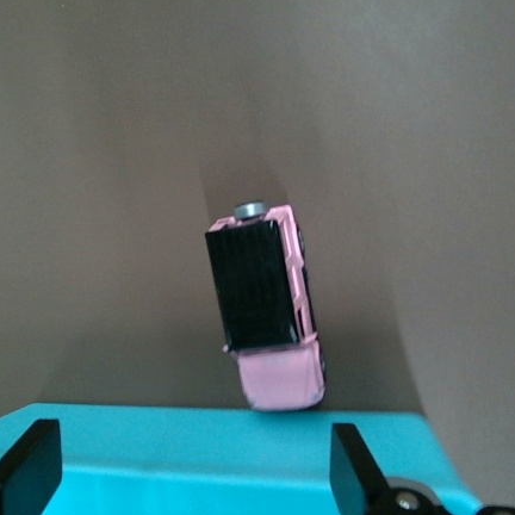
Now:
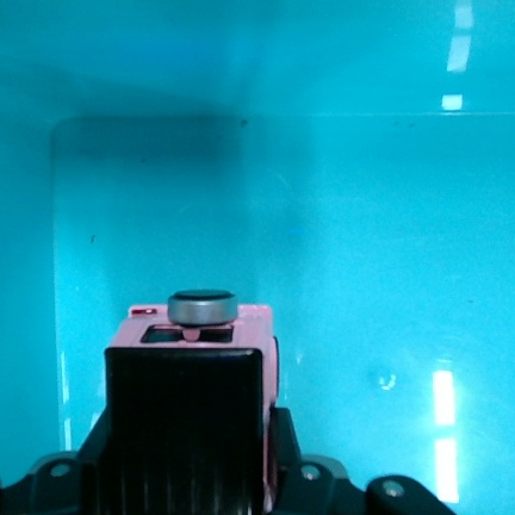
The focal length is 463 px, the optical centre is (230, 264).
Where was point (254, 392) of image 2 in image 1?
moved
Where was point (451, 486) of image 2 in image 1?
out of view
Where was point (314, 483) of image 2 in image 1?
on the gripper
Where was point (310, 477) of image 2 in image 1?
on the gripper
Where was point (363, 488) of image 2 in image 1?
on the gripper
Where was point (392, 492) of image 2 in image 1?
on the gripper
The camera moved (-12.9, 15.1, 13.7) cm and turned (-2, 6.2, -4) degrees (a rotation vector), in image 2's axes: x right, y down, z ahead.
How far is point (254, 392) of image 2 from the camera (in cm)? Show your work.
Same point in image 1: it moved, so can't triangulate
Estimated depth ≈ 12.2 cm
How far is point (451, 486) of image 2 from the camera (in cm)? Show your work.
Same point in image 1: out of view, so can't triangulate
Estimated depth ≈ 19.1 cm
